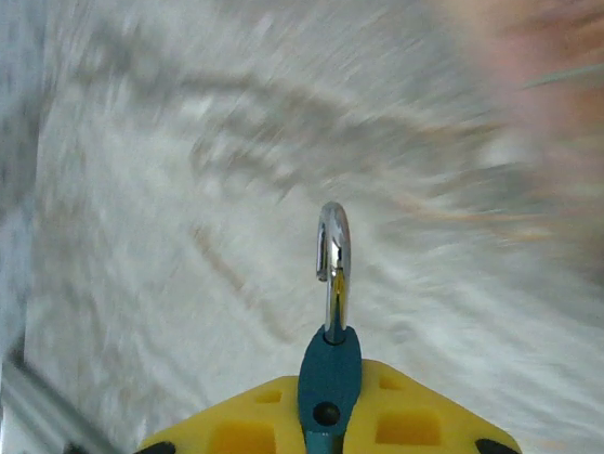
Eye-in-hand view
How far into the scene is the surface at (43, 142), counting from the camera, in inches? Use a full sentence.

The distance between the lens and the surface at (43, 142) is 19.7 in.

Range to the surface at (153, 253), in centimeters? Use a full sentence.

Measured from the camera, the surface at (153, 253) is 35.8 cm away.

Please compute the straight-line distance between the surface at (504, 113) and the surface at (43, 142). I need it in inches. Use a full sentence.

The distance of the surface at (504, 113) from the surface at (43, 142) is about 19.9 in.

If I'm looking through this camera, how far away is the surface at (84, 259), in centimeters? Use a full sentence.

Seen from the camera, the surface at (84, 259) lies at a depth of 43.4 cm.

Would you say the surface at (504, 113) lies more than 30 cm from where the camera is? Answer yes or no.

no

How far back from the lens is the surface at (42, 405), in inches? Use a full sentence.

Relative to the camera, the surface at (42, 405) sits at a depth of 19.7 in.

